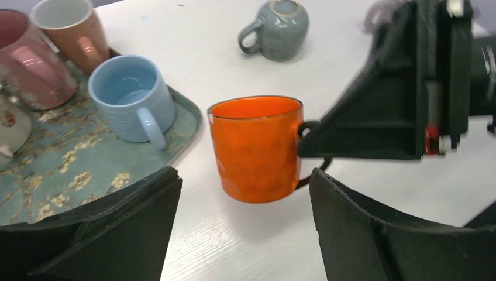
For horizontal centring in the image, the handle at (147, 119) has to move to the right.
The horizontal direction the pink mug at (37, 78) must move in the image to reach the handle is right.
